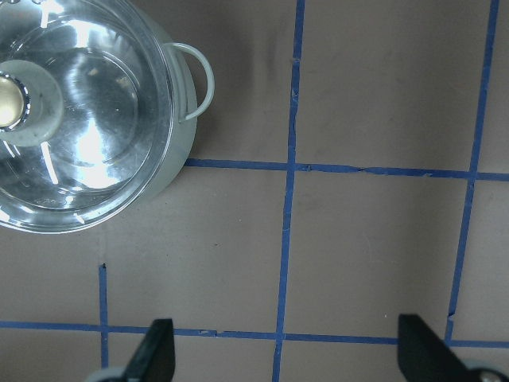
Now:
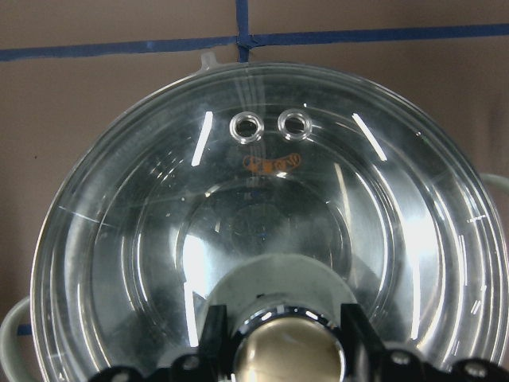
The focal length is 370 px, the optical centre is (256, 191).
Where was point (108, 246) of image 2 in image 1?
out of view
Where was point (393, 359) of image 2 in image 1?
on the gripper
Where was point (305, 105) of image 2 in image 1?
out of view
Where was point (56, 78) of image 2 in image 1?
out of view
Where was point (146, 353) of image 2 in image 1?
out of view
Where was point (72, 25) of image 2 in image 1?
out of view
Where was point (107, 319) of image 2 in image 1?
out of view
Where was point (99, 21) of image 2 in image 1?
out of view
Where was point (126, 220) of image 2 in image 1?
out of view
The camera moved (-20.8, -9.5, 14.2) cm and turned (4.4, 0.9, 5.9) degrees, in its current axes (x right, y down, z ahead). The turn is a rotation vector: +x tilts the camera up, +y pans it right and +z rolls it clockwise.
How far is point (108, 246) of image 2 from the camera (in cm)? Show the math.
In image 1: out of view, so can't triangulate
Depth by eye ~ 20.5 cm
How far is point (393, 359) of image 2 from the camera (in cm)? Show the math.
In image 1: it moves with the camera, so can't triangulate
Depth by eye ~ 10.9 cm
